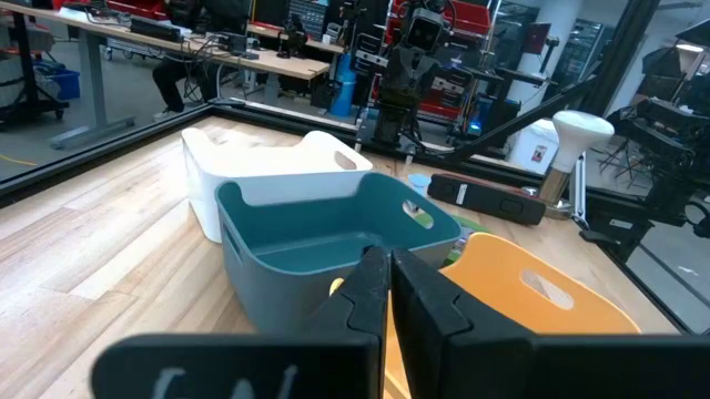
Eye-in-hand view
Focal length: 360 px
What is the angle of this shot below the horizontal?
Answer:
26°
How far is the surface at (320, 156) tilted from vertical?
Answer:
20°
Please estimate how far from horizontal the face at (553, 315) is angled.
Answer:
84°
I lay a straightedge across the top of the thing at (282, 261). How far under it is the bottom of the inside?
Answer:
8 centimetres
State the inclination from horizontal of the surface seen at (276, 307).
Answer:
80°
